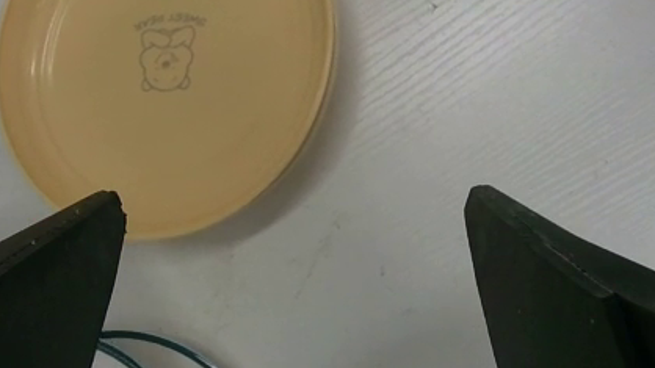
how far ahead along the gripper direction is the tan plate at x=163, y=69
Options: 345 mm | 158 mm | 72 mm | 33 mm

158 mm

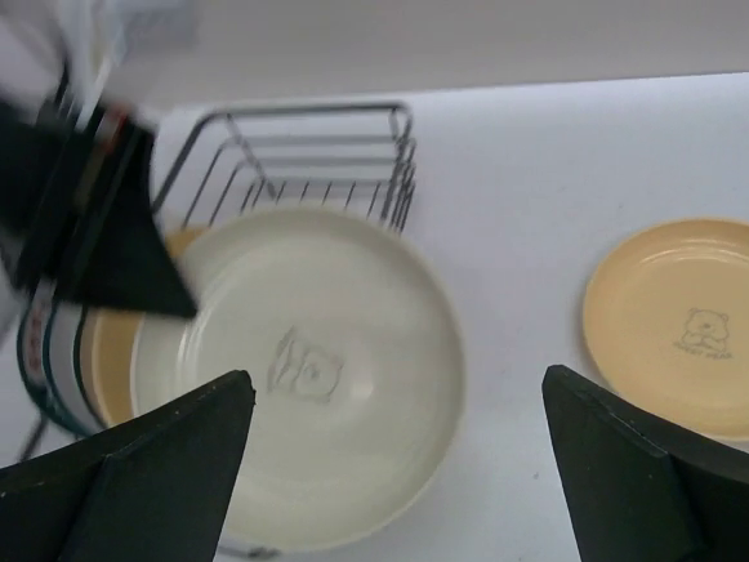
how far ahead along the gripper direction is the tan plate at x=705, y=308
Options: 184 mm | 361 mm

184 mm

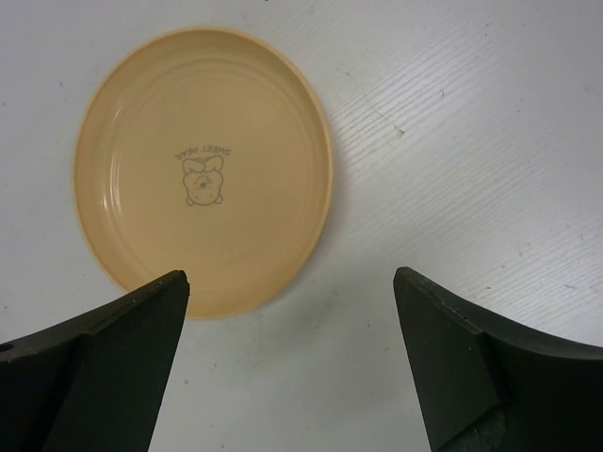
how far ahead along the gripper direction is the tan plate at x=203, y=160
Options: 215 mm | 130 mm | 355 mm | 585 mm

130 mm

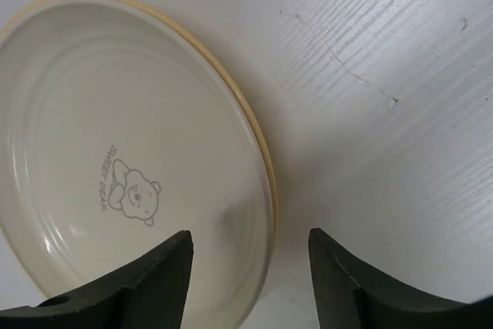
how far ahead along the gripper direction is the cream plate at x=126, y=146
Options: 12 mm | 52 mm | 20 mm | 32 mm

52 mm

